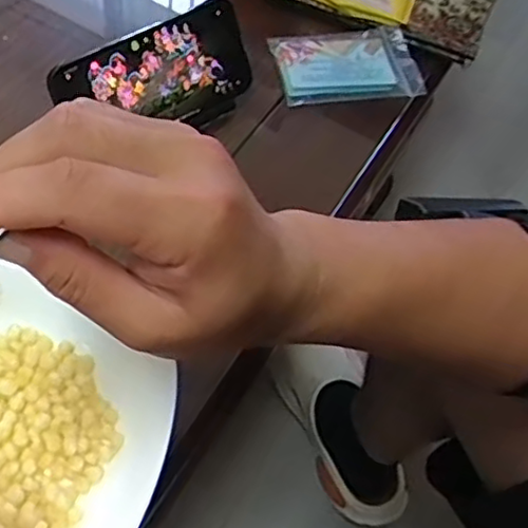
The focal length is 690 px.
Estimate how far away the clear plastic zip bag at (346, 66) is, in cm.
59.6
